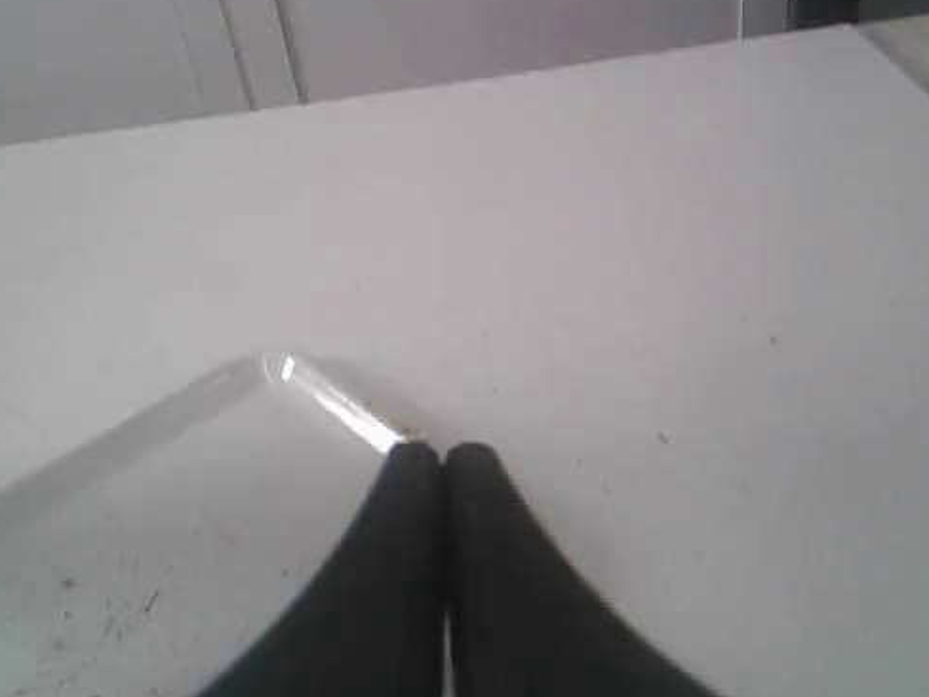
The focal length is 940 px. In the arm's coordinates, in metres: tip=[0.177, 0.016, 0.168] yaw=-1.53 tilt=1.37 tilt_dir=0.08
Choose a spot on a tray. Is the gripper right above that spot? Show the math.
Tray: pixel (111, 459)
Spot straight below the gripper: below the picture
Error right in the picture: about -0.159 m
Error up in the picture: about 0.213 m
Picture right, in the arm's axes = (cos(yaw), sin(yaw)) = (cos(-1.53), sin(-1.53)) = (0.041, -0.999)
Picture up, in the arm's axes = (-sin(yaw), cos(yaw)) = (0.999, 0.041)
Move = error right * picture right + error up * picture up = -0.159 * (0.041, -0.999) + 0.213 * (0.999, 0.041) = (0.206, 0.168) m
Goal = tip + move = (0.177, 0.016) + (0.206, 0.168) = (0.383, 0.184) m
Distance to move = sqrt(0.206^2 + 0.168^2) = 0.266 m
Lined up (within 0.02 m)? 0.266 >= 0.02, so no
